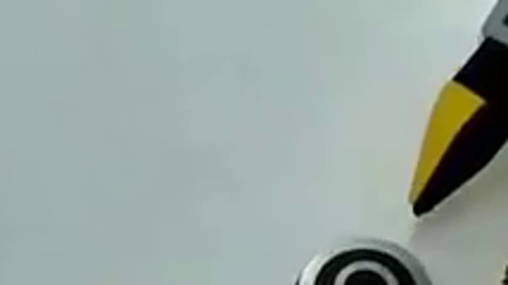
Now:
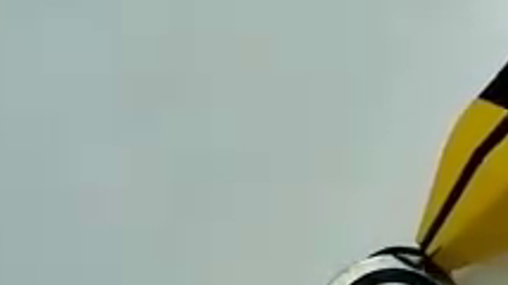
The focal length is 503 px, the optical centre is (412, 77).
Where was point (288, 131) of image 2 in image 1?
[258, 118]
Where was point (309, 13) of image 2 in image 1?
[270, 6]
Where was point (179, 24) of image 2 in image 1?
[144, 14]
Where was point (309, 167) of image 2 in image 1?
[280, 151]
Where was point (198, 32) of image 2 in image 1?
[164, 22]
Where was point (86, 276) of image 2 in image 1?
[74, 258]
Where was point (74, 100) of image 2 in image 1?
[46, 88]
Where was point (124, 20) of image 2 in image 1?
[89, 8]
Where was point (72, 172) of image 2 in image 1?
[50, 158]
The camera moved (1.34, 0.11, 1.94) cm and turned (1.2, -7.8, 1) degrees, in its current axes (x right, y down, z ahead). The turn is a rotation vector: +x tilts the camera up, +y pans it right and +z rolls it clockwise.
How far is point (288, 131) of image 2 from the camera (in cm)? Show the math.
Same point in image 1: (258, 118)
Lens distortion: too large to triangulate
Depth by eye ≈ 20.6 cm
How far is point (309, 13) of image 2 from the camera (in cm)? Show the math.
Same point in image 1: (270, 6)
Lens distortion: too large to triangulate
Depth by eye ≈ 27.9 cm
